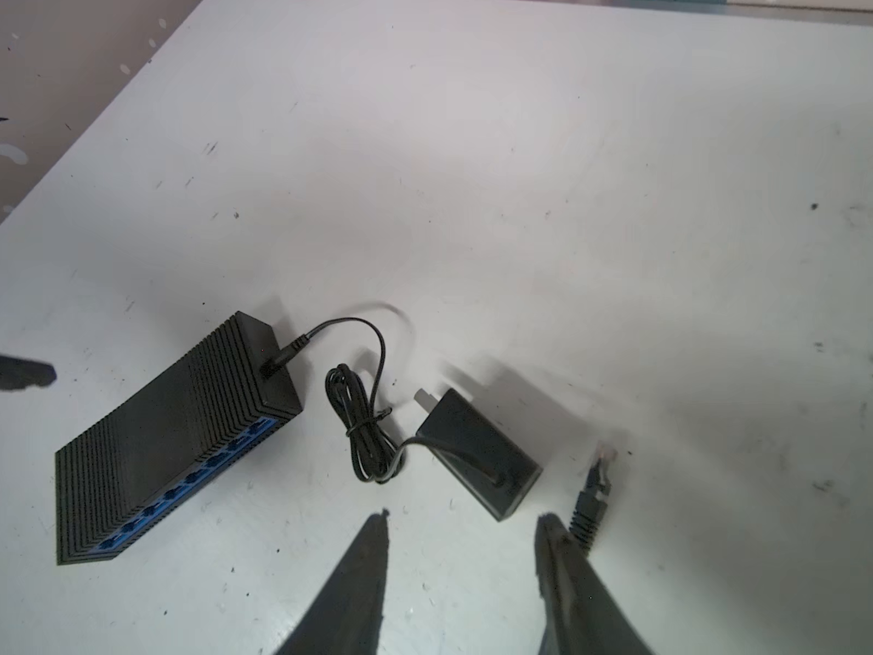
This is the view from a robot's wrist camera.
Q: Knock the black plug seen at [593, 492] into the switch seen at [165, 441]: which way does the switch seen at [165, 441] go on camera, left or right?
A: Left
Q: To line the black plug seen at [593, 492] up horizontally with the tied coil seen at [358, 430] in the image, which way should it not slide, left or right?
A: Right
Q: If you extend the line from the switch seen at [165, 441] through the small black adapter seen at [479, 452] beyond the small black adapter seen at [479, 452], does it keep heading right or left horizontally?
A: Right
